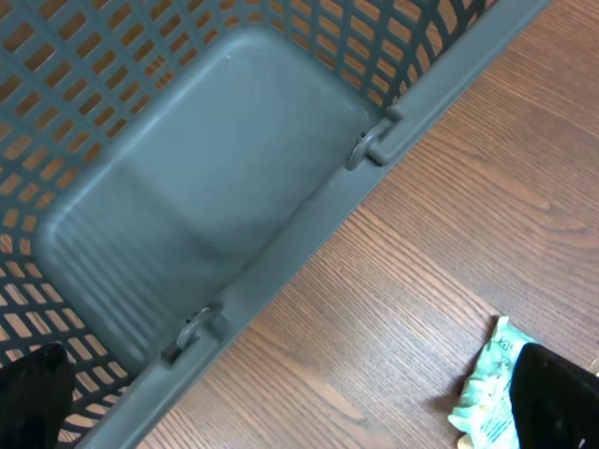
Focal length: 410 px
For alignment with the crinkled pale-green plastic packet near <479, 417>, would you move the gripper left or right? right
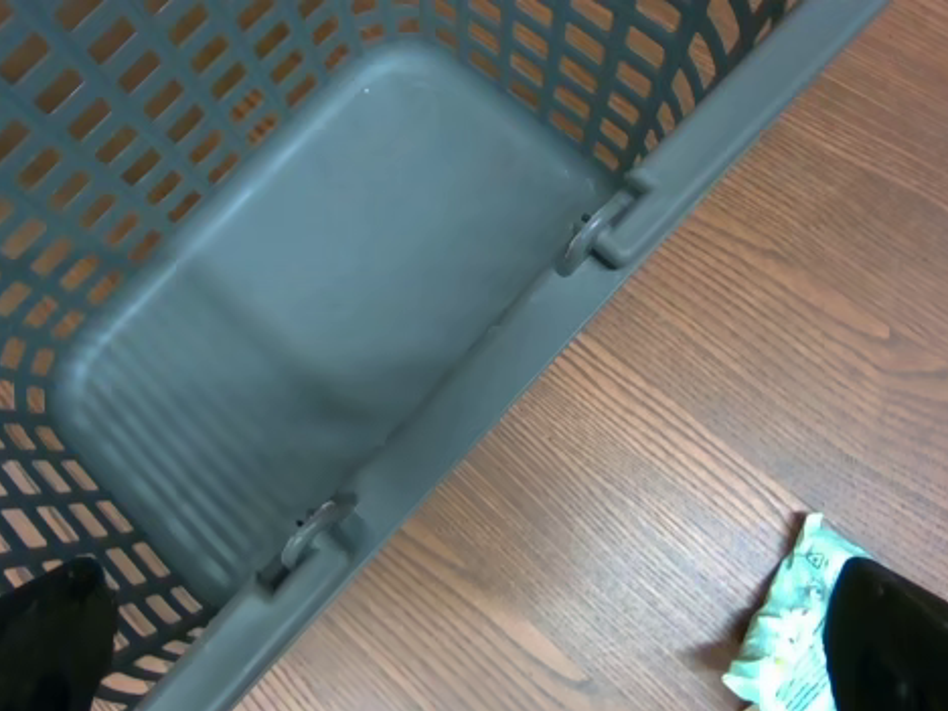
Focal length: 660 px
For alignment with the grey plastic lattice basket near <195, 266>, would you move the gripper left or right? left
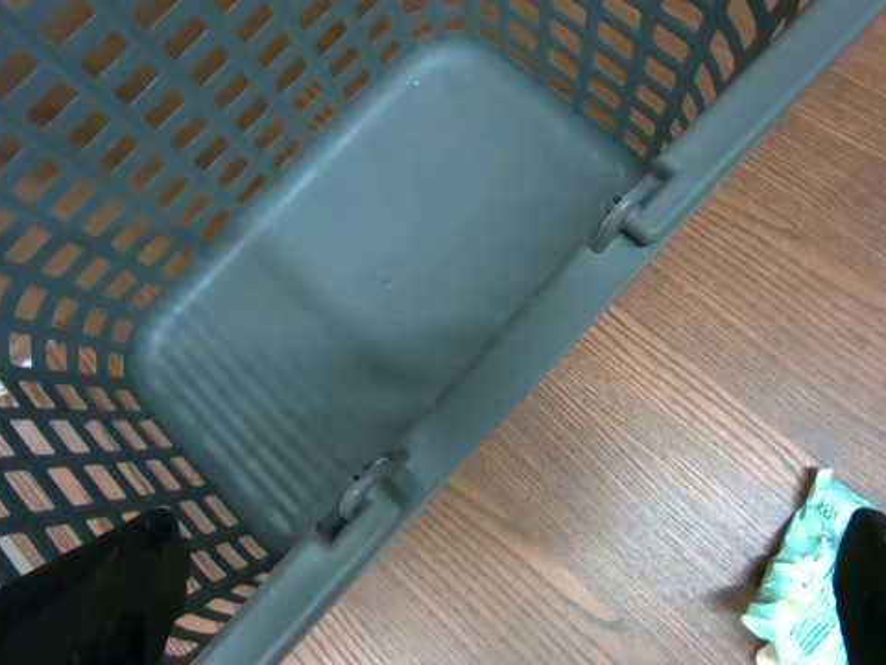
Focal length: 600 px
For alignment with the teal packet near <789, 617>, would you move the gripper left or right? right
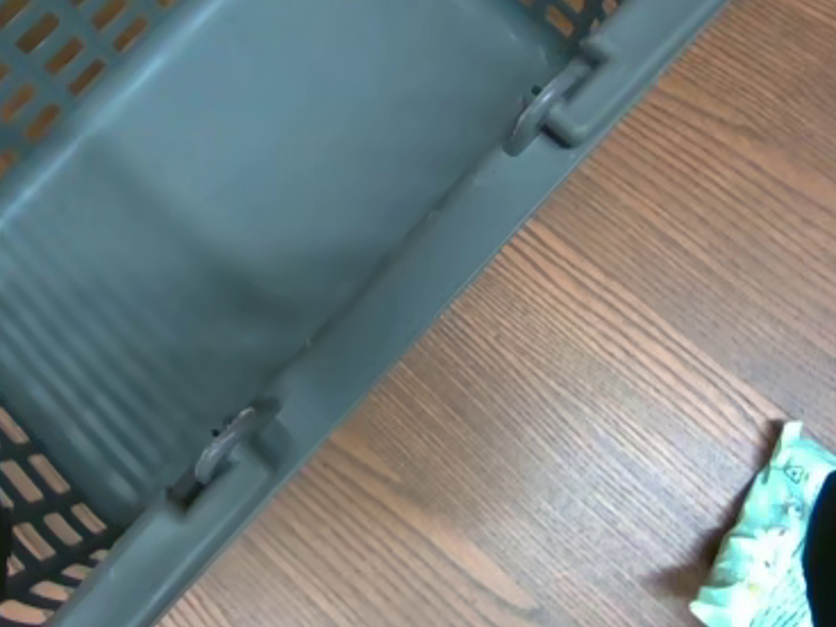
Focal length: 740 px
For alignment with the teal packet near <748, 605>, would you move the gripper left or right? right
